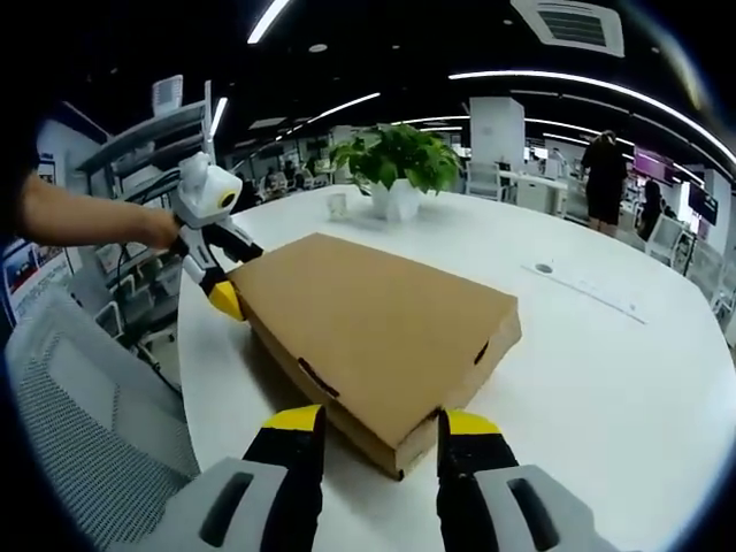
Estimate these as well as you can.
The spot at pixel (198, 283) vs the spot at pixel (395, 135): is the first one farther from the camera?
No.
In terms of depth, which comes first from the camera: the spot at pixel (237, 182) or the spot at pixel (522, 185)?
The spot at pixel (237, 182).
depth from camera for the spot at pixel (294, 101)
Use cm.
379 centimetres.
